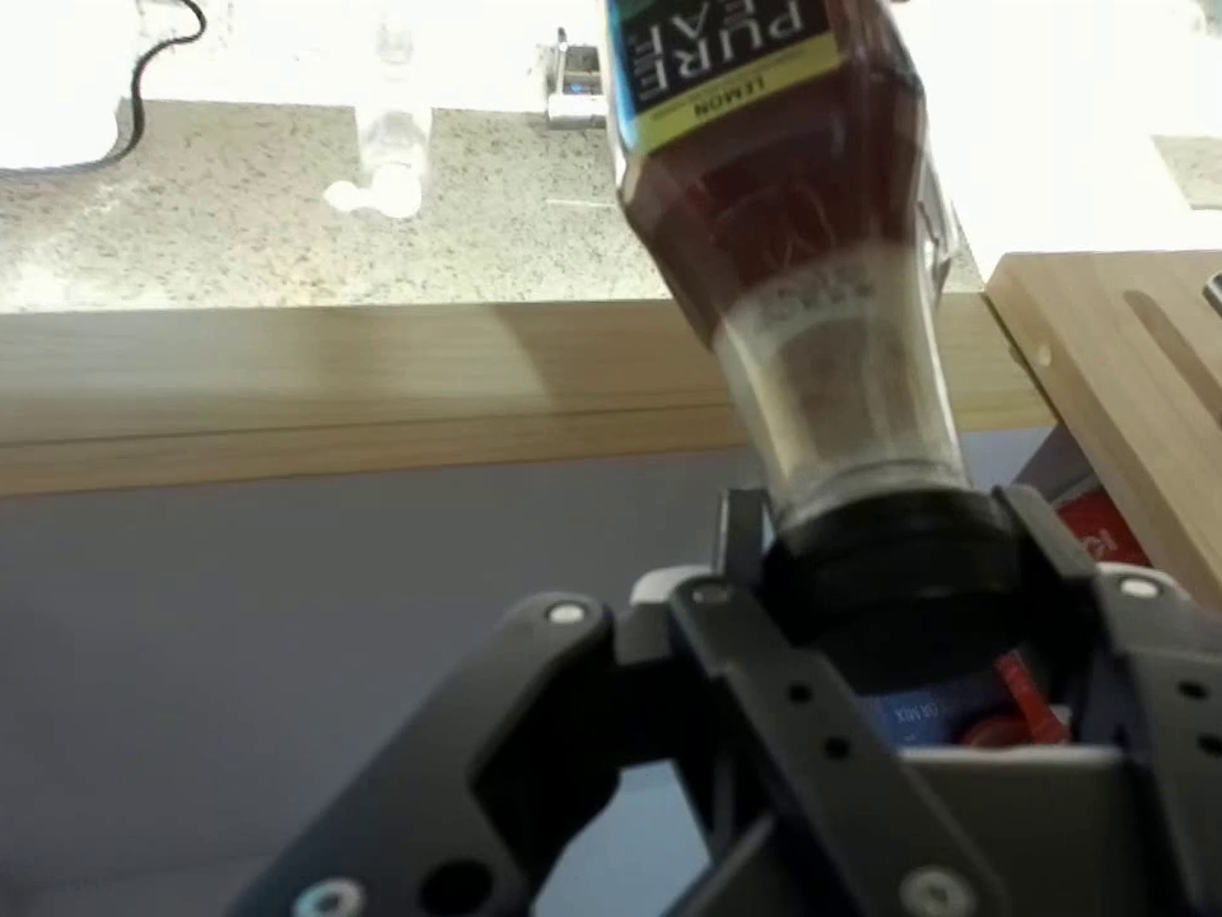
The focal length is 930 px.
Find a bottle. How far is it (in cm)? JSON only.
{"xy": [765, 87], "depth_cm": 15.6}
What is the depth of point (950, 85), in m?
0.941
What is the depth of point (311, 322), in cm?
27.8
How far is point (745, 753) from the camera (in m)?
0.094
